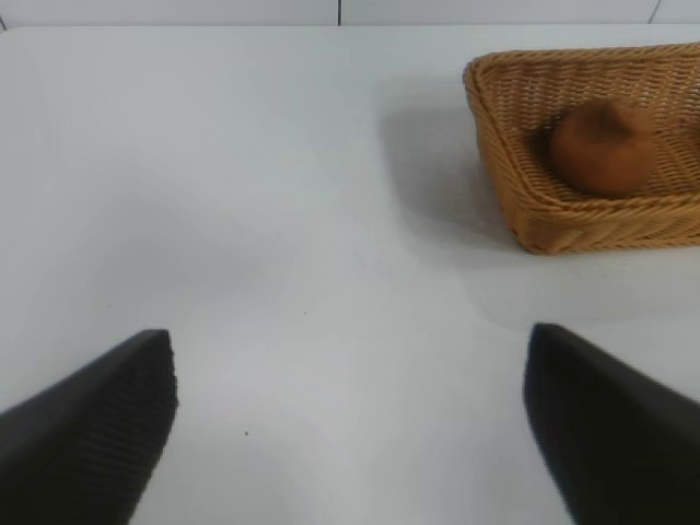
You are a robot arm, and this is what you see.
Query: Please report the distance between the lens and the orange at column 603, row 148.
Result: 48.1 centimeters.
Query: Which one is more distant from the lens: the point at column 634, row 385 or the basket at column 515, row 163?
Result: The basket at column 515, row 163.
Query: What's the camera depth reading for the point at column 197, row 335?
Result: 40.6 centimeters.
